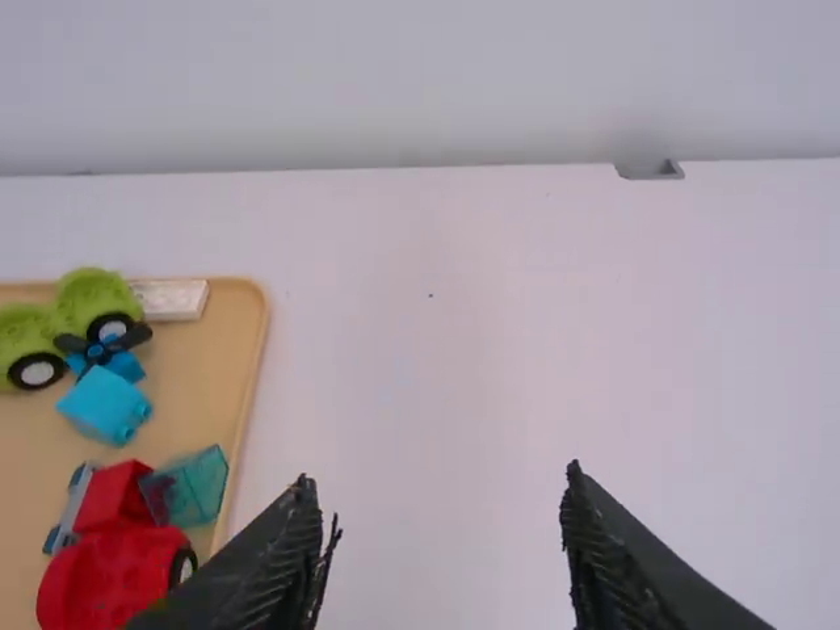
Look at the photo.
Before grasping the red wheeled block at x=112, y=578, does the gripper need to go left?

yes

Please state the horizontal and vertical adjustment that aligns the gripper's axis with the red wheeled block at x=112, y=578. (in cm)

left 14.4; down 13.3

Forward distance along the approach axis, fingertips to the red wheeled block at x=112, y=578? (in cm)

8.4

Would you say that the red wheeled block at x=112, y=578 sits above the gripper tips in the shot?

no

